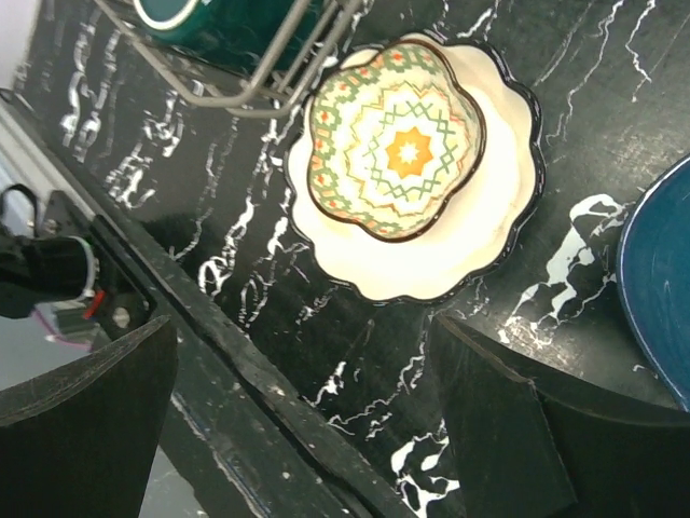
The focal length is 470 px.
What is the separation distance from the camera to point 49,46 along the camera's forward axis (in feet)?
1.571

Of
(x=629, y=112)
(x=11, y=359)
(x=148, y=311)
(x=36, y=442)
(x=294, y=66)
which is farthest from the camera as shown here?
(x=11, y=359)

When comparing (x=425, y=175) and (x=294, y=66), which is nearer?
(x=425, y=175)

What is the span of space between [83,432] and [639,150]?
0.252 m

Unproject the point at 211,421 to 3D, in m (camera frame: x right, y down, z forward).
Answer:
(-0.113, 0.137, 0.385)

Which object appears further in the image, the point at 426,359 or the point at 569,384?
the point at 426,359

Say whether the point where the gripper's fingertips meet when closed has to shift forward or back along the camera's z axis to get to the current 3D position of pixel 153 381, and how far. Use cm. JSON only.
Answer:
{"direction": "back", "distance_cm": 2.6}

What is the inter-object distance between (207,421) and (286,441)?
0.270ft

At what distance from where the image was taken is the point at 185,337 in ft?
1.308

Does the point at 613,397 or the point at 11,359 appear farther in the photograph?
the point at 11,359

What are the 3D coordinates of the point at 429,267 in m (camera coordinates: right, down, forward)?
(0.041, 0.004, 0.235)

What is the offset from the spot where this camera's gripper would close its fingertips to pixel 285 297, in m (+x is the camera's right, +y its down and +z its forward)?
(-0.025, 0.009, 0.190)

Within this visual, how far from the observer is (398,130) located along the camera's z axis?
0.880 feet

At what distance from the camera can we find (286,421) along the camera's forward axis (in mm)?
347

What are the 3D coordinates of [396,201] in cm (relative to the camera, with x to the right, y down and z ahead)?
(2.8, -3.2, 26.7)

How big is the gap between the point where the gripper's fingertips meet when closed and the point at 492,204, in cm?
12.0

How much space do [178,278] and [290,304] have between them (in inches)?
4.79

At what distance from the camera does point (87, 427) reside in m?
0.085

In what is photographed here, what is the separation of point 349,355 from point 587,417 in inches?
9.82

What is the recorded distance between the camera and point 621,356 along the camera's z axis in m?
0.237

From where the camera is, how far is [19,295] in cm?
36.2

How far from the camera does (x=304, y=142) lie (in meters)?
0.269

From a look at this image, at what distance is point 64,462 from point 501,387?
0.274 feet

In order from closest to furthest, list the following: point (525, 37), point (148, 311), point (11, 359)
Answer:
point (525, 37)
point (148, 311)
point (11, 359)

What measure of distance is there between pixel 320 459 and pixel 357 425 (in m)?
0.045

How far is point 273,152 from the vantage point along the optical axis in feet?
1.103

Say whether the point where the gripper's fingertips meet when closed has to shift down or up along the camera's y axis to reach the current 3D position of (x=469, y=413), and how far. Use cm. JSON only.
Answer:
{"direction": "down", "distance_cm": 1.9}
